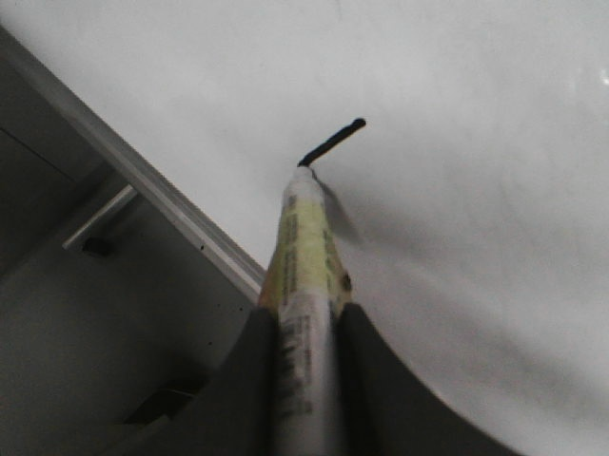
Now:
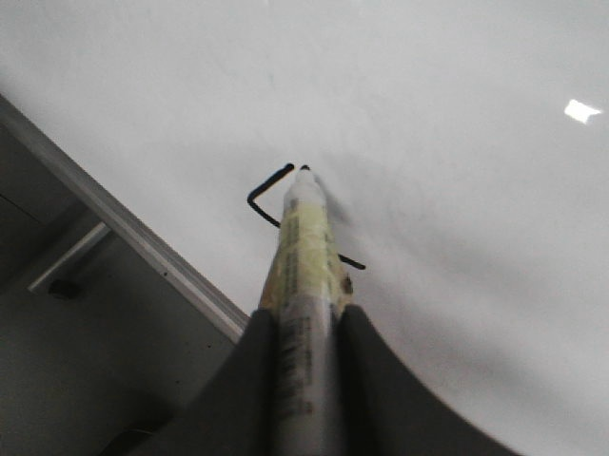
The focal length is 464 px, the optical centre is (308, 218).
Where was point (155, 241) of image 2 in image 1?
[189, 210]
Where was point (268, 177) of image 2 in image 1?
[331, 135]
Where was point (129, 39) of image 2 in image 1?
out of view
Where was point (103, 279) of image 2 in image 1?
[135, 238]
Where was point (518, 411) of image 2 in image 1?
out of view
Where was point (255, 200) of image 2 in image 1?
[311, 165]
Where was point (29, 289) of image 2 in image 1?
[64, 246]
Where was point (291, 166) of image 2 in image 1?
[362, 122]
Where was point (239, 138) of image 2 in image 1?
[293, 85]
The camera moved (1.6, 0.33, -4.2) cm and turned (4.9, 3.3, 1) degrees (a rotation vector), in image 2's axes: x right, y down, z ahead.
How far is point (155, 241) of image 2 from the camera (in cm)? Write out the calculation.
Same point in image 1: (189, 210)
Lens distortion: small
Corrected for the turn = (189, 210) rotated by (-4.9, -3.3, -1) degrees = (160, 252)
Parallax in y = 252 - 241 = 11 px
Pixels from centre = 252 - 218 = 34 px
Depth = (focal length · move down - pixels from centre · move ahead) / parallax = (464 · 0.33 - 34 · (-4.2)) / 11 = (153.12 - (-142.8)) / 11 = 295.92 / 11 = 26.9 cm
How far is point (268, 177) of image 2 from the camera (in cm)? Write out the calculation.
Same point in image 1: (331, 135)
Lens distortion: small
Corrected for the turn = (331, 135) rotated by (-4.9, -3.3, -1) degrees = (303, 175)
Parallax in x = 303 - 268 = 35 px
Pixels from centre = 303 - 308 = -5 px
Depth = (focal length · move right - pixels from centre · move ahead) / parallax = (464 · 1.6 - (-5) · (-4.2)) / 35 = (742.4 - 21) / 35 = 721.4 / 35 = 20.6 cm
